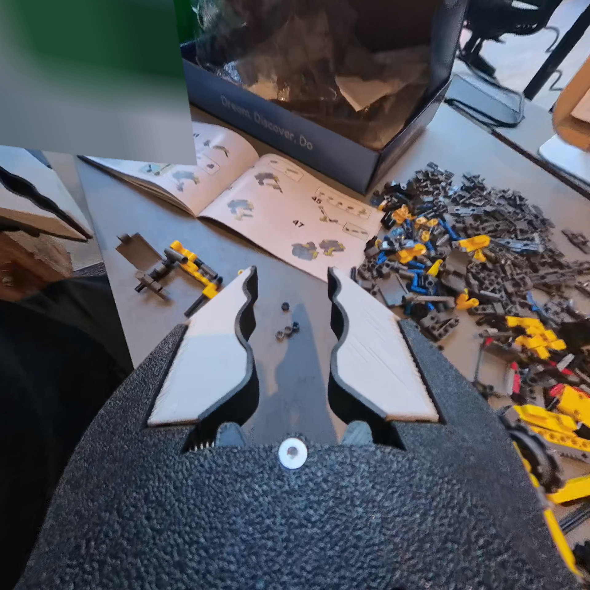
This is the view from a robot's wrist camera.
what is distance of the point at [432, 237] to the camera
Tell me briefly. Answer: I'd say 28.3 cm.
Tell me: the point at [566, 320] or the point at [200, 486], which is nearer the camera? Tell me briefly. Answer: The point at [200, 486], by the look of it.
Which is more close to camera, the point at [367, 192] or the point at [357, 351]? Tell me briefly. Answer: The point at [357, 351] is in front.
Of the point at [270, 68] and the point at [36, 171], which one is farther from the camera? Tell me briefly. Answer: The point at [270, 68], I'd say.
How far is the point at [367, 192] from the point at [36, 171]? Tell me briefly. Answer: That's roughly 32.2 cm.
